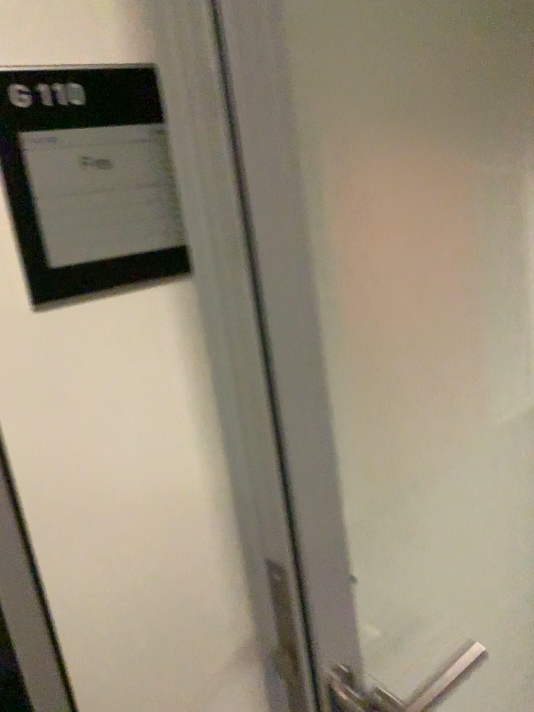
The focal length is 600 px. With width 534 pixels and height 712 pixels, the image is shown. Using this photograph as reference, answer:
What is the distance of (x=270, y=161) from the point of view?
0.53 meters

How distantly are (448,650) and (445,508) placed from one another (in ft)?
0.82

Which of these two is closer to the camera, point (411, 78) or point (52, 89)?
point (52, 89)

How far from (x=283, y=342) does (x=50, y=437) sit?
0.84 feet

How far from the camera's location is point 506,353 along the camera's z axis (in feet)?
3.37

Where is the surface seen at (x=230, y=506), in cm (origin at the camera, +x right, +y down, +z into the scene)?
(-4, 18, 69)

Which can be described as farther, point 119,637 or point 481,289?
point 481,289

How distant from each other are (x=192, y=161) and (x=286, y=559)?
16.1 inches

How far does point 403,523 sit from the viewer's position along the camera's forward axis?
96 cm

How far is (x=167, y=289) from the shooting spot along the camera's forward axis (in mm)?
656

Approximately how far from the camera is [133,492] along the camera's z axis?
662 millimetres

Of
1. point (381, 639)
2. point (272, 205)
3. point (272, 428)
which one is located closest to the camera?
point (272, 205)

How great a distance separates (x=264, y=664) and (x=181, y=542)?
0.19 m

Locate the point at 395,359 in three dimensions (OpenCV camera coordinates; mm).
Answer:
(192, 16, 891)

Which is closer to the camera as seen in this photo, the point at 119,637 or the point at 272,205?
the point at 272,205

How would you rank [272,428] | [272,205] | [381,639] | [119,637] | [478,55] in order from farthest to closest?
[381,639], [478,55], [119,637], [272,428], [272,205]

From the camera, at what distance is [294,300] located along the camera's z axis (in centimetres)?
57

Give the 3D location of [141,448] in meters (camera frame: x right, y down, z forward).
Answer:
(-0.14, 0.11, 0.66)

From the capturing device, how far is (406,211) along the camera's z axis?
0.85m

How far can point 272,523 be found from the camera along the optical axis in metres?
0.62

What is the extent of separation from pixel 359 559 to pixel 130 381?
49 cm

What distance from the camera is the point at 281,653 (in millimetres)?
660

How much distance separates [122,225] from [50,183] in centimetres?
8
